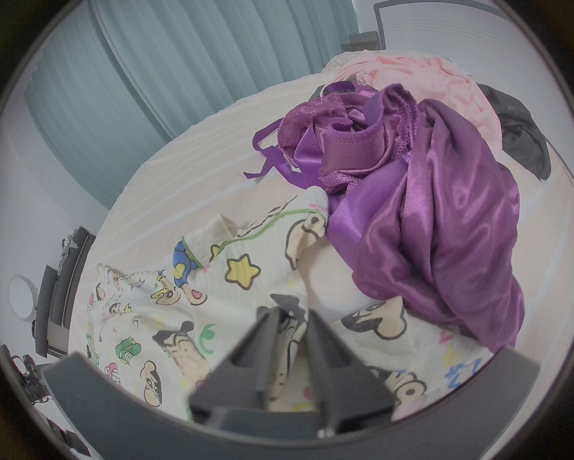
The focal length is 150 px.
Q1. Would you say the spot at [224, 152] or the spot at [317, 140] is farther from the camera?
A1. spot at [224, 152]

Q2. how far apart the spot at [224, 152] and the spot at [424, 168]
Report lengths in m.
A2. 0.308

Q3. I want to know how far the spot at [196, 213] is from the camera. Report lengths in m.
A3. 0.185

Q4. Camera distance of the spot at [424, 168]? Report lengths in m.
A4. 0.063

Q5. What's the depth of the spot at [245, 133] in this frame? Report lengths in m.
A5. 0.295

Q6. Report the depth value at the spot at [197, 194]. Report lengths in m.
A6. 0.213

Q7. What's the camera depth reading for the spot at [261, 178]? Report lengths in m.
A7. 0.175

